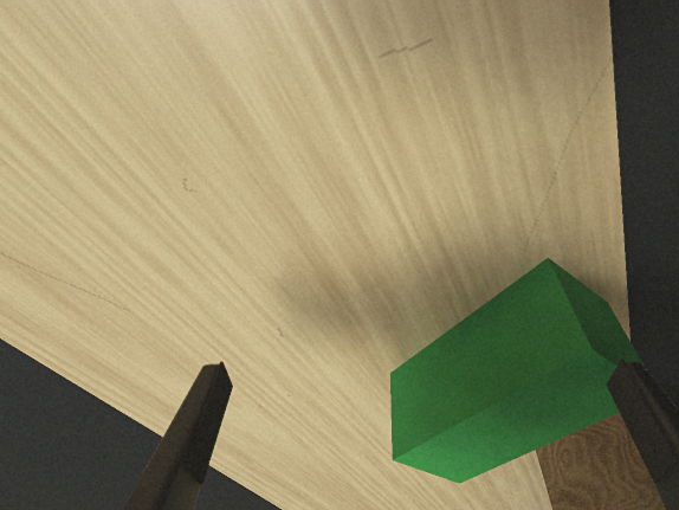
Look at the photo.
<question>How far the fingers are from the block @ (509,378)?
(1) 0.9 centimeters
(2) 3.4 centimeters
(3) 1.8 centimeters</question>
<answer>(2) 3.4 centimeters</answer>
<question>Figure out the distance from the fingertips to the cube @ (606,489).
(1) 8.3 centimeters
(2) 5.4 centimeters
(3) 19.5 centimeters
(4) 12.7 centimeters</question>
<answer>(4) 12.7 centimeters</answer>
<question>How far is it from the fingertips to point (72,71)?
(1) 1.1 centimeters
(2) 2.3 centimeters
(3) 5.0 centimeters
(4) 10.7 centimeters</question>
<answer>(4) 10.7 centimeters</answer>
<question>If the end effector travels 8 centimeters straight along where it's pointed, does it stop short of point (556,168)?
(1) Yes
(2) No</question>
<answer>(2) No</answer>
<question>Where is point (556,168) left-right relative to the gripper fingers, and how far?
(1) 3.7 centimeters right
(2) 3.7 centimeters left</question>
<answer>(1) 3.7 centimeters right</answer>
